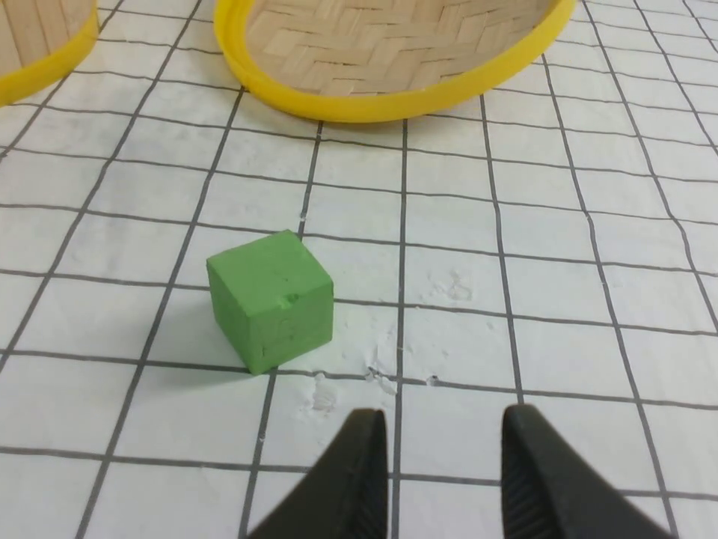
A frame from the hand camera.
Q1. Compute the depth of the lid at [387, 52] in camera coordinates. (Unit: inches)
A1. Approximately 16.4in.

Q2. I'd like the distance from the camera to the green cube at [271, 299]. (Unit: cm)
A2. Looks like 23.9cm.

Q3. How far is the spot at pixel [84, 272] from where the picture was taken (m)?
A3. It's 0.292m away.

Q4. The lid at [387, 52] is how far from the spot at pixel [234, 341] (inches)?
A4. 9.1in

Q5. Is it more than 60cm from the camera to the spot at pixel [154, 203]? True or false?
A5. false

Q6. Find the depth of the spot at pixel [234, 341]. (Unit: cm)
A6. It's about 26.3cm away.

